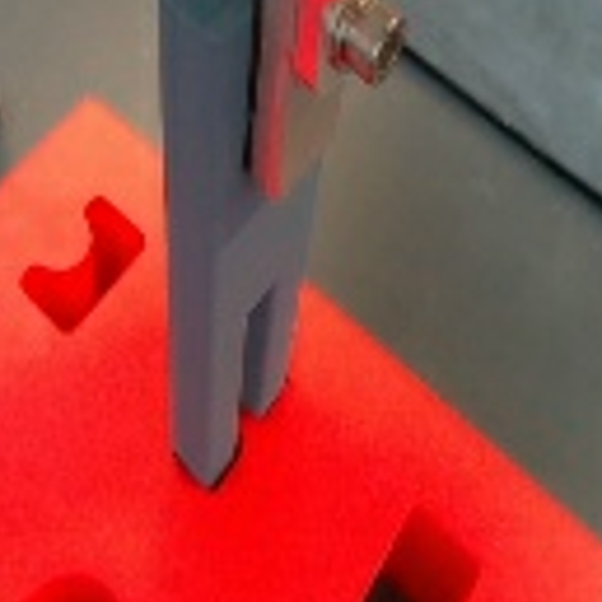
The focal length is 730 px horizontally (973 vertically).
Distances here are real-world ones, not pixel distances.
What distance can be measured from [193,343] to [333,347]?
0.078 metres

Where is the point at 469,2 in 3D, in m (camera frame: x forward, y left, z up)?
(0.390, -0.086, 0.117)

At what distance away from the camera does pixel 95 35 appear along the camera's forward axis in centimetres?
37.7

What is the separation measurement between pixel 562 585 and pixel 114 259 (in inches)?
6.83

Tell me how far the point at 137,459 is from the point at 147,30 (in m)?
0.219

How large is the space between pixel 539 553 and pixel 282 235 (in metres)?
0.112

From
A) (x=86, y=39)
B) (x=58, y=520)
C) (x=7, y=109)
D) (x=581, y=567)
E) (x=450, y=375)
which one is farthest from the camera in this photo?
(x=86, y=39)

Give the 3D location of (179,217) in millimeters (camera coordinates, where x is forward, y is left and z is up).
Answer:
(160, 27, 14)

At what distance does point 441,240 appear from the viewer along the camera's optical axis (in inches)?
13.73

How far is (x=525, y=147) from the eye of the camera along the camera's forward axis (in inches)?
15.16

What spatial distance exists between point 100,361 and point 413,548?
4.41 inches

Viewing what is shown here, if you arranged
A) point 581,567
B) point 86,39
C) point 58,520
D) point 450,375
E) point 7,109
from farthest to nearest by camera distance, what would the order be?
point 86,39 > point 7,109 > point 450,375 > point 581,567 > point 58,520

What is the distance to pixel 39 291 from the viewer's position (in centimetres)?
25.5

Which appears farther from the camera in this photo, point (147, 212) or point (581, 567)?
point (147, 212)

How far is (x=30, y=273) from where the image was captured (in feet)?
0.821

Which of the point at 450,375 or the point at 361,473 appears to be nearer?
the point at 361,473

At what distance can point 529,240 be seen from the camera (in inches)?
14.05

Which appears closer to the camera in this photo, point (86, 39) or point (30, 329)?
point (30, 329)

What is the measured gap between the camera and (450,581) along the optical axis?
0.242m

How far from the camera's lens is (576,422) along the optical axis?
0.317m

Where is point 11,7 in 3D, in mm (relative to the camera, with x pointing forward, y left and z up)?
(378, 158, 121)

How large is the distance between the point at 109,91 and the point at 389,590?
0.730 feet

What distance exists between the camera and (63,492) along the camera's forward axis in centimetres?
21.7
